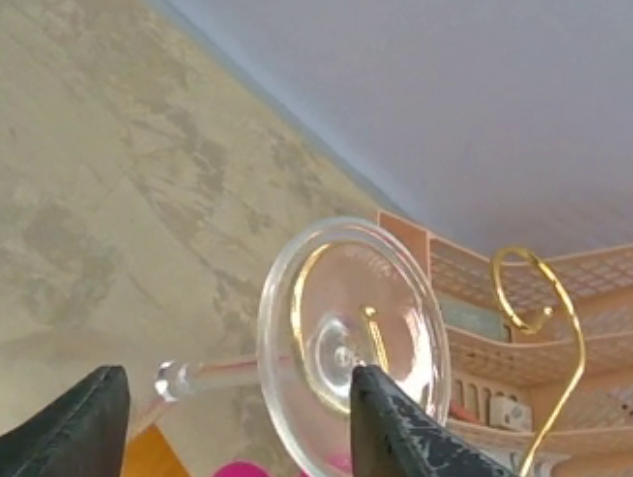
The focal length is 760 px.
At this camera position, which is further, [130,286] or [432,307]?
[130,286]

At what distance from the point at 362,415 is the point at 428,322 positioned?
0.273 feet

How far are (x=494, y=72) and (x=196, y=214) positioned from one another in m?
0.284

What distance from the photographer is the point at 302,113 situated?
0.734 m

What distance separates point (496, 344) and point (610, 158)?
20.1 cm

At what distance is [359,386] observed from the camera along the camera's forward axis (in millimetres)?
133

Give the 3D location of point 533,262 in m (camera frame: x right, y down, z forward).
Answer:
(0.202, 0.023, 0.714)

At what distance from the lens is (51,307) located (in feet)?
1.632

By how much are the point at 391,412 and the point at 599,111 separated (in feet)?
2.011

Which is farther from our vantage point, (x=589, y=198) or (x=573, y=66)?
(x=589, y=198)

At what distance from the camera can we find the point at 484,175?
0.760m

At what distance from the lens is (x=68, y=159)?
1.776ft

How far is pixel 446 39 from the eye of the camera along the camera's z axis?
64.5 centimetres

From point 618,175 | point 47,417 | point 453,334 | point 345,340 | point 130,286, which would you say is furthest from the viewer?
point 618,175

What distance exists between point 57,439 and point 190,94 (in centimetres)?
57.0

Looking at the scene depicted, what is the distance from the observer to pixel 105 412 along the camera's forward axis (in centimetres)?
12.3

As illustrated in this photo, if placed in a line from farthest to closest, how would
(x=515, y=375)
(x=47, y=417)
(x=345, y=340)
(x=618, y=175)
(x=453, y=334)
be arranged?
(x=515, y=375) > (x=618, y=175) > (x=453, y=334) > (x=345, y=340) > (x=47, y=417)

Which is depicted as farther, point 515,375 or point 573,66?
point 515,375

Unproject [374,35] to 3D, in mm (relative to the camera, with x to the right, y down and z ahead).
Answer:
(50, -175, 658)

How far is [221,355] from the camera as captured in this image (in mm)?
584

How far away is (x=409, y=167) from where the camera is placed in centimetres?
77.4

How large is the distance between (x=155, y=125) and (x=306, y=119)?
178 mm

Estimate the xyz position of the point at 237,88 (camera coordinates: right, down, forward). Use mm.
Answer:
(-73, -136, 686)
